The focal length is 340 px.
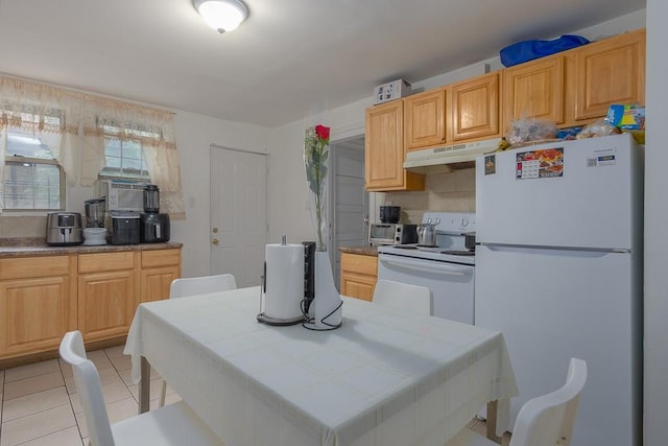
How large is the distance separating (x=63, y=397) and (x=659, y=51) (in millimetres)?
3666

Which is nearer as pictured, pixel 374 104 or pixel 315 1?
pixel 315 1

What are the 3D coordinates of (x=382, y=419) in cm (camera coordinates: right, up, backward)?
(10, -40, -69)

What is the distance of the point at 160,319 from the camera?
48.9 inches

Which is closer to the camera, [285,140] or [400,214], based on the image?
[400,214]

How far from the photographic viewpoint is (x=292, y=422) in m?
0.68

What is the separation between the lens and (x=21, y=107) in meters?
2.93

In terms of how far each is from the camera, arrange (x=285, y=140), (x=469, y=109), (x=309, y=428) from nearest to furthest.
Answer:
1. (x=309, y=428)
2. (x=469, y=109)
3. (x=285, y=140)

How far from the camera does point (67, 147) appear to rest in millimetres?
3146

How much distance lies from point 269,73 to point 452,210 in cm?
194

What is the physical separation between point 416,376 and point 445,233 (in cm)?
218

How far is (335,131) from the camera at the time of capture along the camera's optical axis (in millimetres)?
3783

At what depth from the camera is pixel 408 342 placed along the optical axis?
1026 mm

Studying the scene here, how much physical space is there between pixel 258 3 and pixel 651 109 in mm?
1993

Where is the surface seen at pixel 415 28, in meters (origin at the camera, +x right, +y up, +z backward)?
(0.53, 1.26, -2.21)

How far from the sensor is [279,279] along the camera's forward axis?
3.83 feet

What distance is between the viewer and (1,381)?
2453mm

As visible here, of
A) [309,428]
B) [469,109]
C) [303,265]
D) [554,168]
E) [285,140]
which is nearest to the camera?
[309,428]

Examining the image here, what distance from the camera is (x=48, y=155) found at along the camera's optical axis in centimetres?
318

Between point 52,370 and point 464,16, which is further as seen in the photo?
point 52,370

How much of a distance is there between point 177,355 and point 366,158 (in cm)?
247

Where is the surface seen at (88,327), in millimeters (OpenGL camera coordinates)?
(-2084, -885, -2896)

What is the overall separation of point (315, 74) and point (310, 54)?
0.35 m
